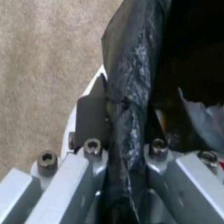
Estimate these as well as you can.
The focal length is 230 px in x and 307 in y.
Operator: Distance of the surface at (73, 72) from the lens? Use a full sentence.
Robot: The surface at (73, 72) appears at a camera distance of 0.543 metres.
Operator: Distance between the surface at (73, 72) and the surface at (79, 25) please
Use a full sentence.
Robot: A straight line from the surface at (73, 72) to the surface at (79, 25) would be 0.108 metres long.
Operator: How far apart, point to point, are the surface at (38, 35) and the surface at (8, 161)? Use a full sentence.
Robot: The surface at (8, 161) lies at a distance from the surface at (38, 35) of about 0.236 metres.
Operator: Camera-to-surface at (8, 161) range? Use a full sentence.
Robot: The distance between the lens and the surface at (8, 161) is 0.434 metres.
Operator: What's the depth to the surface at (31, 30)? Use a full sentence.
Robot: Seen from the camera, the surface at (31, 30) lies at a depth of 0.530 metres.
